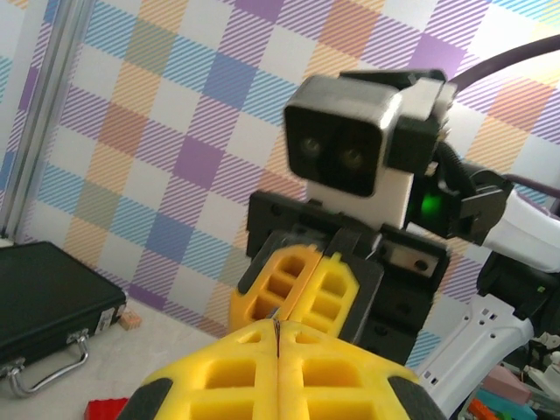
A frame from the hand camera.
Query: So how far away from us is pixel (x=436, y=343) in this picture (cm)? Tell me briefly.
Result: Pixel (x=436, y=343) has a depth from the camera of 73 centimeters.
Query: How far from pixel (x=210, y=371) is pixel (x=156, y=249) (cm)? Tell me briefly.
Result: The straight-line distance between pixel (x=156, y=249) and pixel (x=210, y=371) is 73 centimeters.
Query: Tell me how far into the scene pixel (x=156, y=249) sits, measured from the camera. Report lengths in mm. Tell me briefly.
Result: The estimated depth of pixel (x=156, y=249) from the camera is 751 millimeters.
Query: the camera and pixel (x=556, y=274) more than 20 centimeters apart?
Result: yes
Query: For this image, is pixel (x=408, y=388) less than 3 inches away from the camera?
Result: yes
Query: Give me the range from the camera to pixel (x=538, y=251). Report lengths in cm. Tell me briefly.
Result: Measured from the camera, pixel (x=538, y=251) is 35 centimeters away.
